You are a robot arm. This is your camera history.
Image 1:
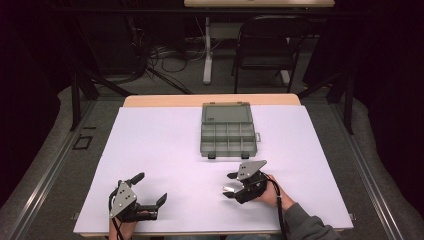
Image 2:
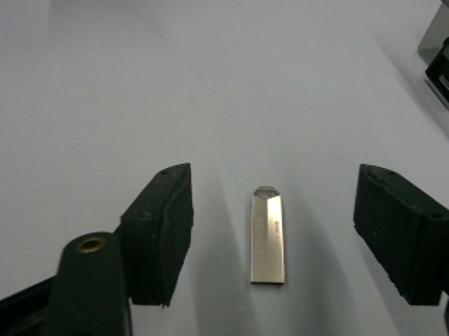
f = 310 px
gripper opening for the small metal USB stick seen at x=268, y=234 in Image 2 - 0.012 meters
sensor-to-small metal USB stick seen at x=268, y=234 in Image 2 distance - 0.118 meters
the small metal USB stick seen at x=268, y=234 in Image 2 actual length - 0.038 meters
